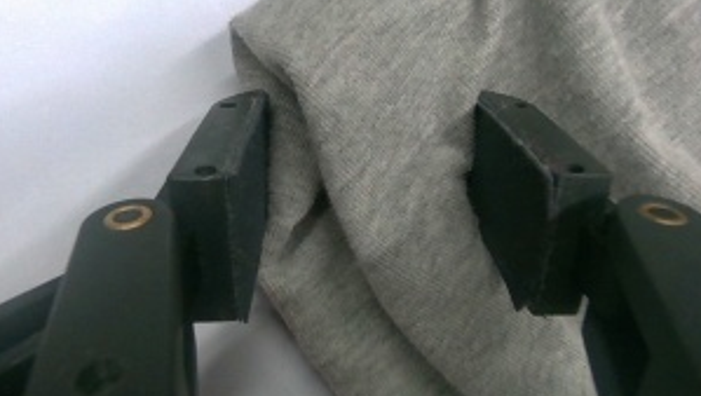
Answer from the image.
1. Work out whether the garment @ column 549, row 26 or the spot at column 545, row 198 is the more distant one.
The garment @ column 549, row 26 is the farther one.
